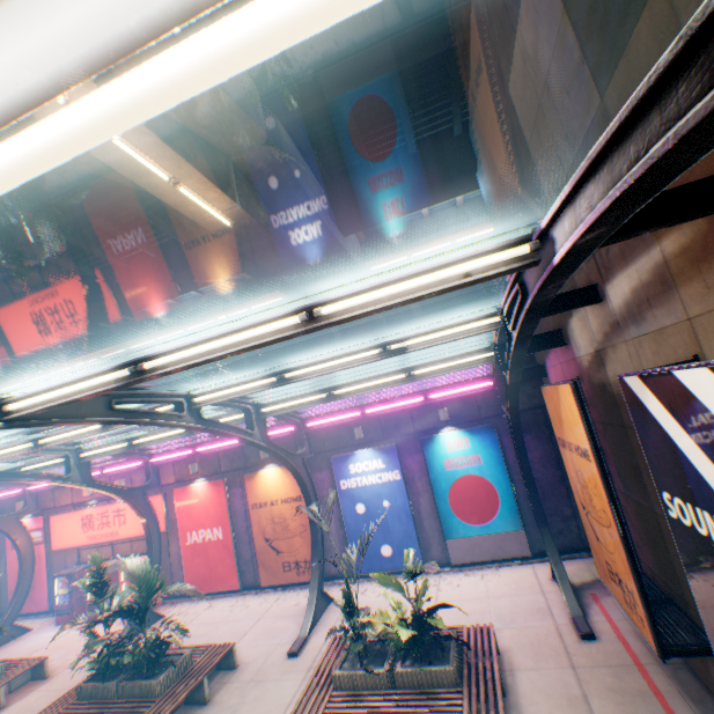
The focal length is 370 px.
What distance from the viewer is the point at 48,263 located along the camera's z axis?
16519 millimetres

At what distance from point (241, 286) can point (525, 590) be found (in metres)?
19.6

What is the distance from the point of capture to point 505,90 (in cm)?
834

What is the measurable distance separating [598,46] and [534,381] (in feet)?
33.0

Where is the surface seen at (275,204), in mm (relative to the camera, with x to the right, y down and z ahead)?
(-2799, -5270, 12640)

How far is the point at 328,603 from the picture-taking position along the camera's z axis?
1246 cm

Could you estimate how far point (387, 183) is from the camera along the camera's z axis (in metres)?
14.3

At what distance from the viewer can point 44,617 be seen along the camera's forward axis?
57.0 ft

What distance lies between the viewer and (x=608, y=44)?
14.2 ft

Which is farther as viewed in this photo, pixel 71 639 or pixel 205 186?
pixel 71 639

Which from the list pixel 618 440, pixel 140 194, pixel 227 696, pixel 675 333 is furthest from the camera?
pixel 140 194

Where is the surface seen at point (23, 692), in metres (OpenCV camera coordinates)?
(-10.03, 10.08, 11.20)

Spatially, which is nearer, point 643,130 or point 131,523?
point 643,130

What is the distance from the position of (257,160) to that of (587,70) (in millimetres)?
8915

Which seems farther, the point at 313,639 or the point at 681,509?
the point at 313,639

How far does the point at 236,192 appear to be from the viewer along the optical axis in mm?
10664

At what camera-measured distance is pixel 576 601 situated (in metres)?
9.28

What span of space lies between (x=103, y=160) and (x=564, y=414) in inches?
440

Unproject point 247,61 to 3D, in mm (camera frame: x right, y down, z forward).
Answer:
(-208, -558, 689)

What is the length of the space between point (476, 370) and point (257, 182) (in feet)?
32.2

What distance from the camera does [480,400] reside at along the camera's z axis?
13.3m

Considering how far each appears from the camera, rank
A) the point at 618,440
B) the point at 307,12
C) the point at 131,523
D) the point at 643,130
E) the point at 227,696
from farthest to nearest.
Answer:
1. the point at 131,523
2. the point at 227,696
3. the point at 618,440
4. the point at 643,130
5. the point at 307,12

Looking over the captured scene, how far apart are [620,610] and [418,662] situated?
17.4 ft
